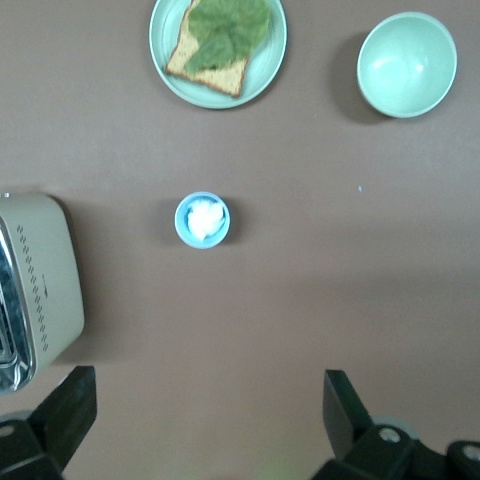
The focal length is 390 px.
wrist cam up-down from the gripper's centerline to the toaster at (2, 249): Up 0.03 m
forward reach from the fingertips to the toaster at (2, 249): 0.30 m
